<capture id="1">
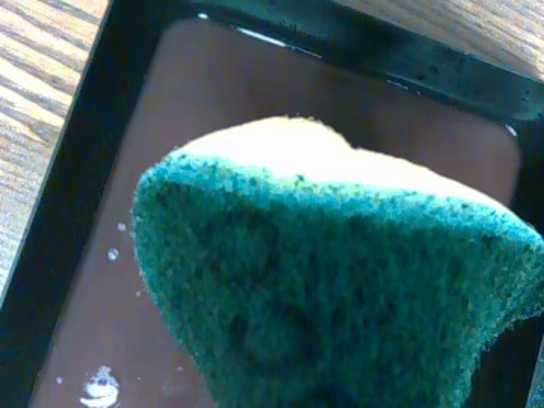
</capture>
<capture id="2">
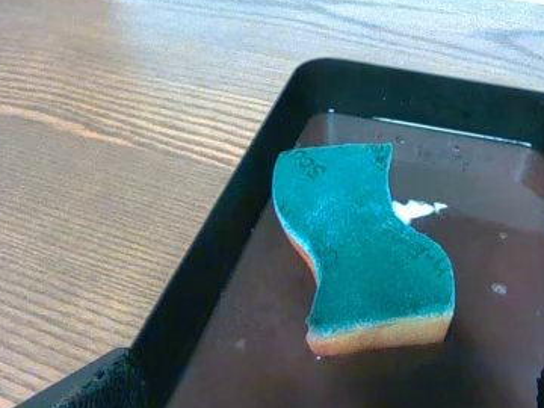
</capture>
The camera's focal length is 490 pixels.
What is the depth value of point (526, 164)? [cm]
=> 30.7 cm
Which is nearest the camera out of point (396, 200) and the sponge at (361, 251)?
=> The sponge at (361, 251)
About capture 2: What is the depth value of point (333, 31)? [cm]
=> 45.4 cm
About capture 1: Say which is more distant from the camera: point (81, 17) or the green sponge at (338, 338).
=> Point (81, 17)
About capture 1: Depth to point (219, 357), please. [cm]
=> 6.6 cm
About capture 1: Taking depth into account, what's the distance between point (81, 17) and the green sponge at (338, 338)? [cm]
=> 20.3 cm
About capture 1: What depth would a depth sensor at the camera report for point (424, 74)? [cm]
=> 20.5 cm
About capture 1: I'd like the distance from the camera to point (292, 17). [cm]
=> 20.2 cm
